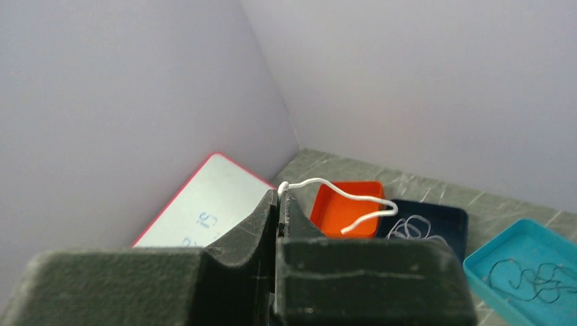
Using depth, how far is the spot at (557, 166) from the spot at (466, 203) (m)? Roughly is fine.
roughly 0.20 m
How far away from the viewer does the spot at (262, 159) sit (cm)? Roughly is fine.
Depth: 106 cm.
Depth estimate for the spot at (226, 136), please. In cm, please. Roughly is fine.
The camera is 93 cm from the spot at (226, 136).
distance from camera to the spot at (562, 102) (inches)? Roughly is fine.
It's 21 in away.
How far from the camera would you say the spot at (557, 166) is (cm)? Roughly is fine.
The spot at (557, 166) sits about 60 cm away.
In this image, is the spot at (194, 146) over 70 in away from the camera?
No
